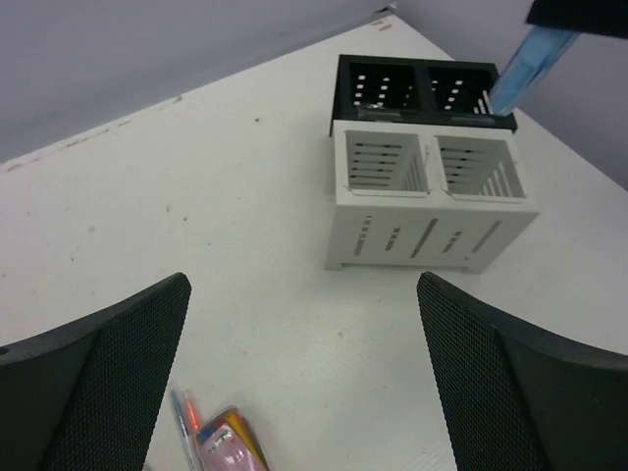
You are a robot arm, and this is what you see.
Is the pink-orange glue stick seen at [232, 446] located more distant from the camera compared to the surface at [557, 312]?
Nope.

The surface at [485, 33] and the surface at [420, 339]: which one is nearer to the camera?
The surface at [420, 339].

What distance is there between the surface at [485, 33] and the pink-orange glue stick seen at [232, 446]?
711 mm.

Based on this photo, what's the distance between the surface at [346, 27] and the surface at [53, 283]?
633 mm.

